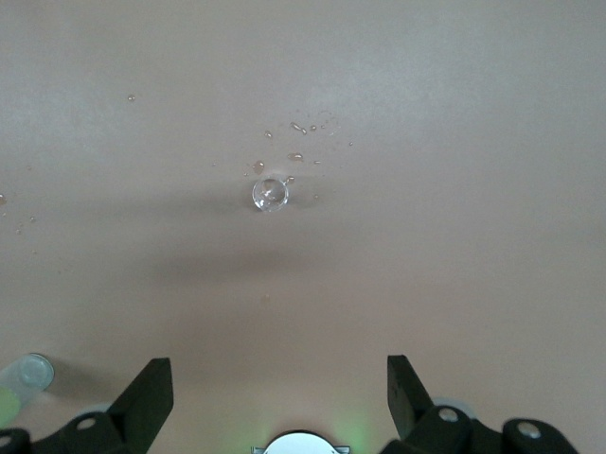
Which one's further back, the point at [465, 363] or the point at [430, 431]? the point at [465, 363]
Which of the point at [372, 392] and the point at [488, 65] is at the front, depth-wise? the point at [488, 65]
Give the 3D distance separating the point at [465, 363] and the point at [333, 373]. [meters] 0.235 meters
